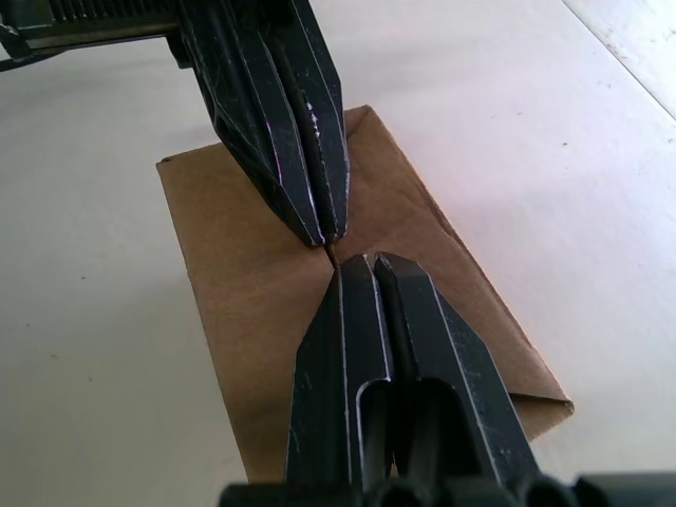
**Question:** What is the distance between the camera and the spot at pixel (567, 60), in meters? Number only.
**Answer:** 0.226

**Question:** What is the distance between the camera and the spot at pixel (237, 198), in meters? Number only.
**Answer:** 0.116

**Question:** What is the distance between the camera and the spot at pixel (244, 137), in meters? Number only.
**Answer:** 0.095

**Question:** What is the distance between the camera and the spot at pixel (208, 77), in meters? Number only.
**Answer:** 0.098

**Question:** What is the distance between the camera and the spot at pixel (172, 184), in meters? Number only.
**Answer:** 0.117

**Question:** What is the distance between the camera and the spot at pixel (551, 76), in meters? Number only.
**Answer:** 0.220

